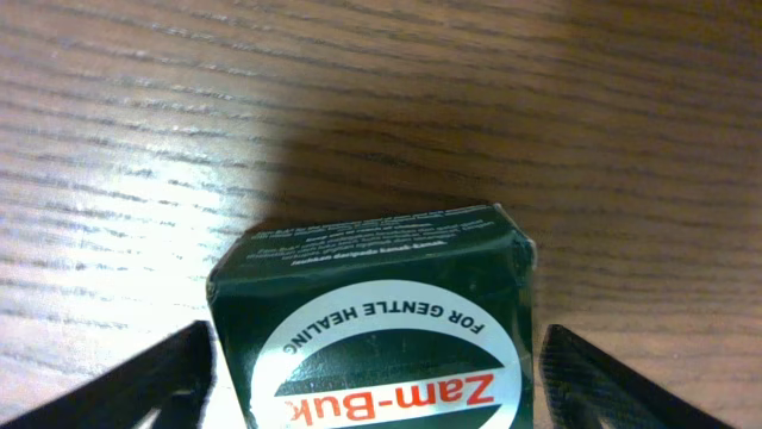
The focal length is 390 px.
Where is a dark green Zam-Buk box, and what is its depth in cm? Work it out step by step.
Position in the image: (372, 310)
Edge pixels: (213, 316), (530, 316)
Span in the image = 530 - 213 = 317 px
Real span: about 5.8 cm
Distance = focal length * real span / span in the image = 390 * 5.8 / 317 = 7.1 cm
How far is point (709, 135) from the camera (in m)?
0.092
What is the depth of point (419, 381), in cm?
7.2
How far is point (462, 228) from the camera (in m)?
0.079
